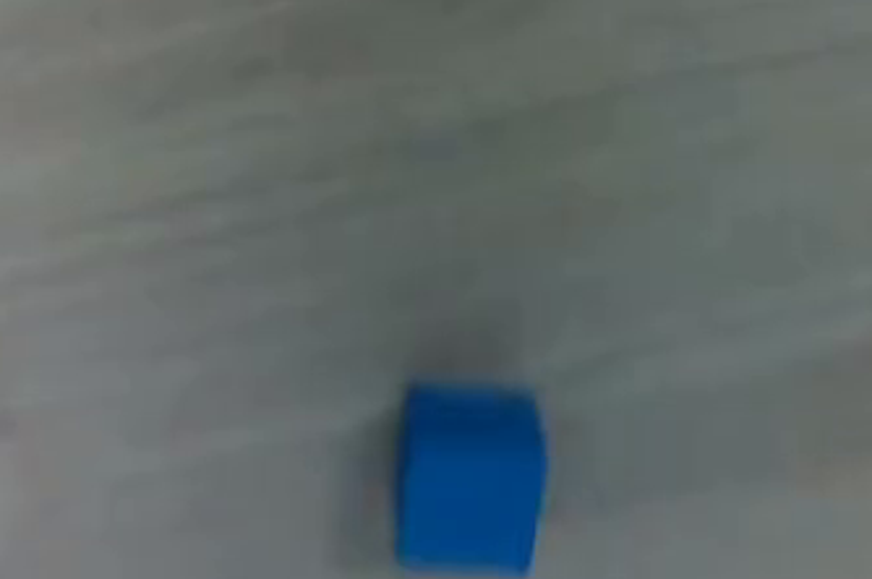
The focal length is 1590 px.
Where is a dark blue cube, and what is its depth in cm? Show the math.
Position in the image: (471, 444)
Edge pixels: (466, 569), (477, 387)
Size in pixels = sqrt((477 - 466)**2 + (569 - 387)**2) = 182 px
True size ~ 3.6 cm
Distance from the camera = focal length * true size / size in pixels = 1590 * 3.6 / 182 = 31.5 cm
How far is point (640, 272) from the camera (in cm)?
31.4
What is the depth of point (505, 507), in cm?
29.2
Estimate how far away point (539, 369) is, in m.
0.32
